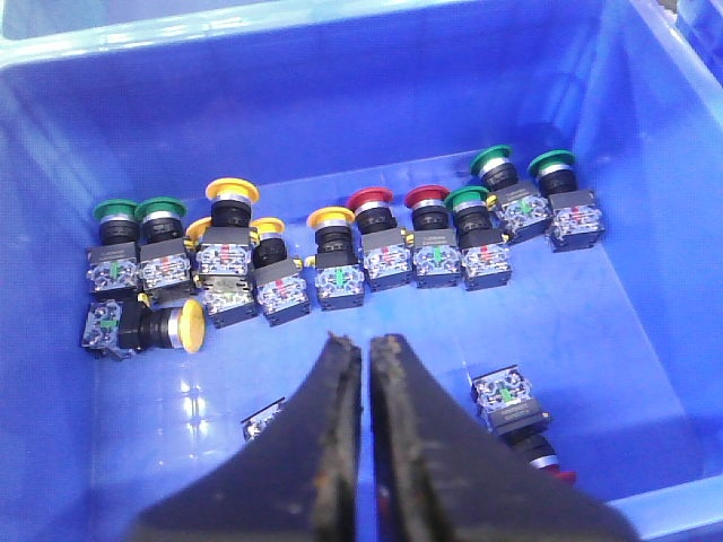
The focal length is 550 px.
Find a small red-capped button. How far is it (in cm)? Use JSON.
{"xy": [430, 191], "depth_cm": 43.7}
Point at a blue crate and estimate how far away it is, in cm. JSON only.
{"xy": [320, 101], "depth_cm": 40.8}
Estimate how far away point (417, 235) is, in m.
0.42
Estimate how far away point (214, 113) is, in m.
0.40
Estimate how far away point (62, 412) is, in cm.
34.4
